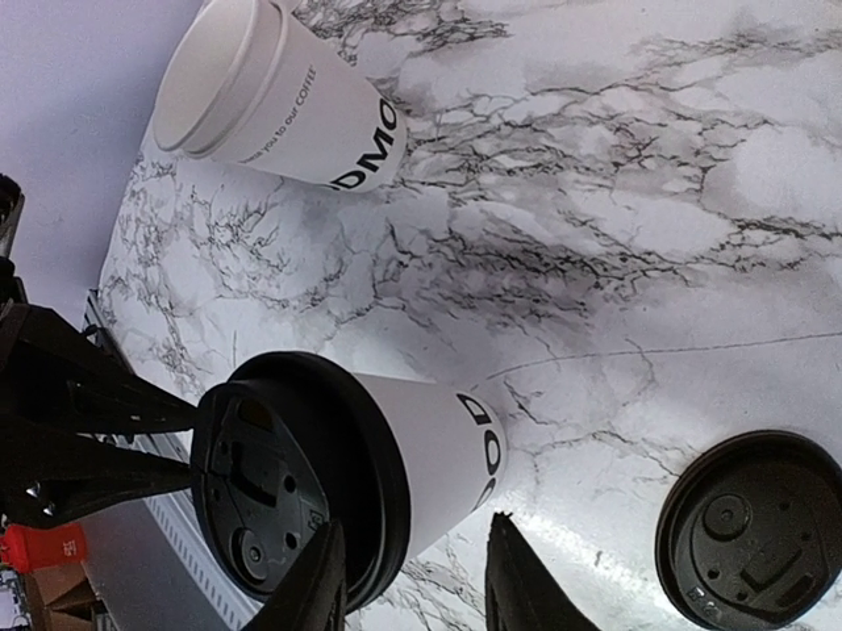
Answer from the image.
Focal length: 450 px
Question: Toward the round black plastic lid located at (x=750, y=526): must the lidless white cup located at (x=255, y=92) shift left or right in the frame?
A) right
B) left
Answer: A

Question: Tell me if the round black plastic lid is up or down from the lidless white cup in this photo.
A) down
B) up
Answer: A

